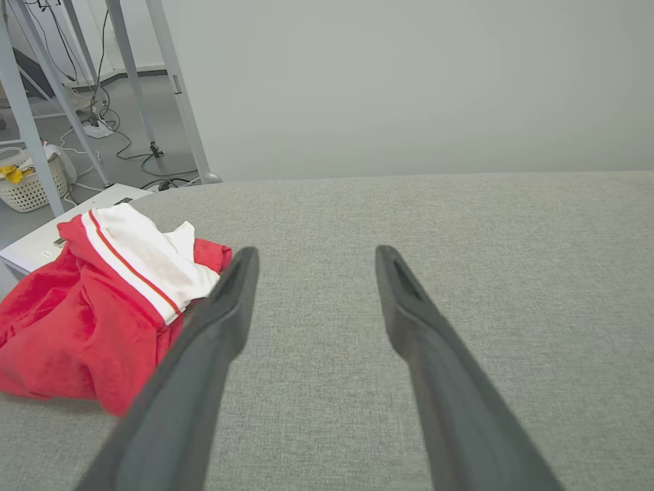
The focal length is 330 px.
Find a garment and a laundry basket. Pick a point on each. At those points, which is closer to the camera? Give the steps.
Garment: pixel (87, 314), depth ≈ 21.2 cm
Laundry basket: pixel (22, 185), depth ≈ 100.6 cm
Comparison: 21.2 < 100.6
Answer: garment
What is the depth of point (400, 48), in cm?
50.7
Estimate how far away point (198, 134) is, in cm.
64.9
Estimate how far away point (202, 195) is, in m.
0.424
